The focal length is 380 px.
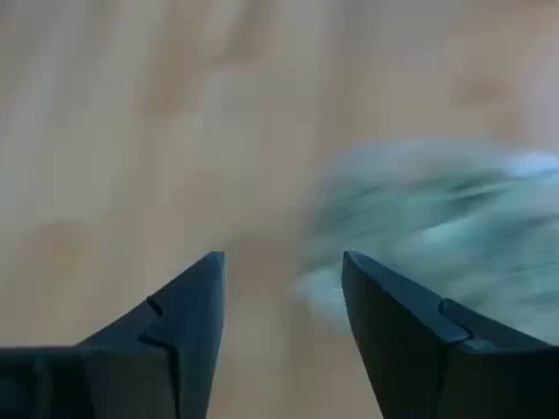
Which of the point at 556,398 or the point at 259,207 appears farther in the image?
the point at 259,207

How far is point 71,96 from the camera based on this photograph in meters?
0.271

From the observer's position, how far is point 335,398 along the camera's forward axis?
0.197 meters

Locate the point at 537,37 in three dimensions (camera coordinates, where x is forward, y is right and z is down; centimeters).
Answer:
(27.9, 18.3, -12.2)

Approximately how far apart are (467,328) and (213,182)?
194 mm

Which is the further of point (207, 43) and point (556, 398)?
point (207, 43)

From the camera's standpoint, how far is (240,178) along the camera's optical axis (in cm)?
24.3

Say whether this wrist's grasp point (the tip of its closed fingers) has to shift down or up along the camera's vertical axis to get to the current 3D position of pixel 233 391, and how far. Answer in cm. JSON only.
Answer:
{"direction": "down", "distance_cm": 7.8}

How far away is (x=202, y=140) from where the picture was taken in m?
0.254

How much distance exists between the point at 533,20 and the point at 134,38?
29.9 cm

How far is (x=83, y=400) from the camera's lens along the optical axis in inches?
1.37

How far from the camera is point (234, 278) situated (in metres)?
0.220

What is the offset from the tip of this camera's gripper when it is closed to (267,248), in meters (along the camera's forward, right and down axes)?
(0.117, -0.011, 0.005)

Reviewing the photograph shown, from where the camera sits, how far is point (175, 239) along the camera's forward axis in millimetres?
229

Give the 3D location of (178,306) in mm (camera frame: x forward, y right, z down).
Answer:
(70, -19, 18)

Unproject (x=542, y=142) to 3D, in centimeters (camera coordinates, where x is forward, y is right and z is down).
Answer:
(24.8, 16.5, -4.2)

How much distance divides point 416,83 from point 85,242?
24.4 centimetres

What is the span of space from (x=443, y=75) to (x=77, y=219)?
0.264 metres

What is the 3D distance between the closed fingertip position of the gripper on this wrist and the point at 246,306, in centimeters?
11.3

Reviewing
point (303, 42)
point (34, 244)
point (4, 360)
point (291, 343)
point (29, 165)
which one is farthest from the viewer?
point (303, 42)

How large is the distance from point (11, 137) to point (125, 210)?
10.9 cm

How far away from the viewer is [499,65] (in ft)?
0.890

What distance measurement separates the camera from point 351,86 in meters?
0.267

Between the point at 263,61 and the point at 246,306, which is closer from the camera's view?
the point at 246,306

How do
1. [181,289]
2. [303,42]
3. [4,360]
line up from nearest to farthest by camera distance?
[4,360]
[181,289]
[303,42]

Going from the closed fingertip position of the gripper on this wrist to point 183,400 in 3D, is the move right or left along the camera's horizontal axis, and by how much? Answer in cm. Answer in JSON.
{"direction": "left", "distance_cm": 2.0}

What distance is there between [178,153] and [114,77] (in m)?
0.087
